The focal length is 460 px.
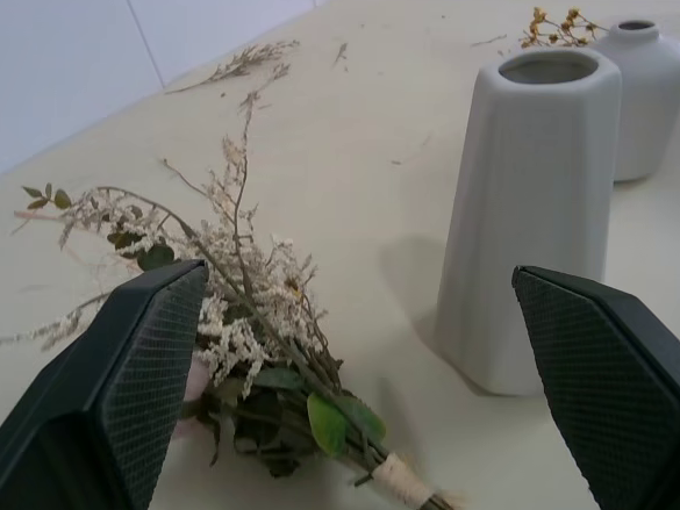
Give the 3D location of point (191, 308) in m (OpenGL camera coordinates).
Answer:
(-0.030, -0.011, -0.091)

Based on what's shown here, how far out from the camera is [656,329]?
70 millimetres

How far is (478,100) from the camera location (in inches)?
6.32

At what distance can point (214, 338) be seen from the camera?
0.183 m

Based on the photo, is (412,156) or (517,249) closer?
(517,249)

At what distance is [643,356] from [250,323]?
0.479 ft

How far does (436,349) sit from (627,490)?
165 millimetres

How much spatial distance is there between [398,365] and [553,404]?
0.142 meters

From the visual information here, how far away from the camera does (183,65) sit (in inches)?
26.97

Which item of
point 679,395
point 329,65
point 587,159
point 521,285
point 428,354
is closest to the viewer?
point 679,395

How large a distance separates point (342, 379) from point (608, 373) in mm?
163

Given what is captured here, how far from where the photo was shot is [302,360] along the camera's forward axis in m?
0.179

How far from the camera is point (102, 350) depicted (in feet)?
0.211

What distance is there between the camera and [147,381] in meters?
0.069

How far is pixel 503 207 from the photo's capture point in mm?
165

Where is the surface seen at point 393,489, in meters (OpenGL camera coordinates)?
(0.019, -0.085, -0.165)

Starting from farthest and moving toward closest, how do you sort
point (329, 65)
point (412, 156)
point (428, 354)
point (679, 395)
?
point (329, 65)
point (412, 156)
point (428, 354)
point (679, 395)

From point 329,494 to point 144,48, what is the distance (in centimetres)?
65.2

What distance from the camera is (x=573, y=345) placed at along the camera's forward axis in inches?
3.21

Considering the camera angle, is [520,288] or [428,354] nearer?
[520,288]

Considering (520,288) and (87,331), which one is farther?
(520,288)

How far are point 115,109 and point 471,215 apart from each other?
0.596 meters

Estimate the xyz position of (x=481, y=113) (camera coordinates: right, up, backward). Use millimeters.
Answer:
(49, 49, -159)
